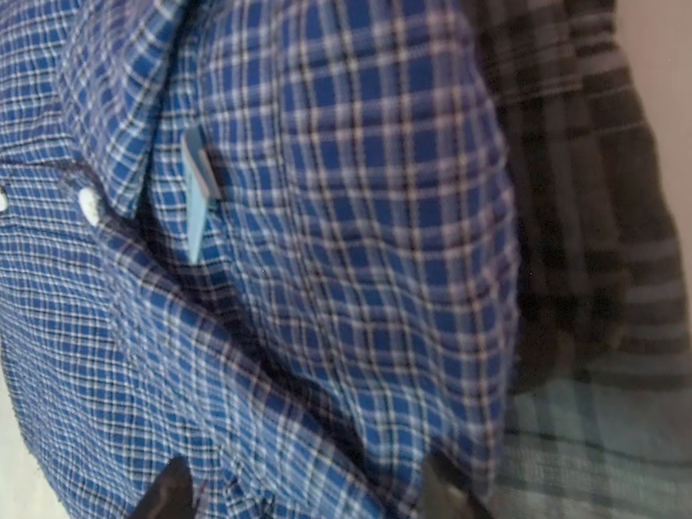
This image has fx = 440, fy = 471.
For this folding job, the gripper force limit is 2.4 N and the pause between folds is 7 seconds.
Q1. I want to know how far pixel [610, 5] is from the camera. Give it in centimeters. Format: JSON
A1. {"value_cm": 9.2}

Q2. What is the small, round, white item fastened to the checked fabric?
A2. It is a button.

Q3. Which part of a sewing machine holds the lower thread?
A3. The bobbin

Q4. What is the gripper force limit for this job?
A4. The gripper force limit is 2.4 N.

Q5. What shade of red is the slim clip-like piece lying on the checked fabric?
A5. It isn't red; it's light blue.

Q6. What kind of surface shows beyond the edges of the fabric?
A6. A plain, pale surface

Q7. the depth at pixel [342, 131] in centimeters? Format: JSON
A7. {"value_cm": 8.2}

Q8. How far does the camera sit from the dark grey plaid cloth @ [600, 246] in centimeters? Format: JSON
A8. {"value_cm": 10.1}

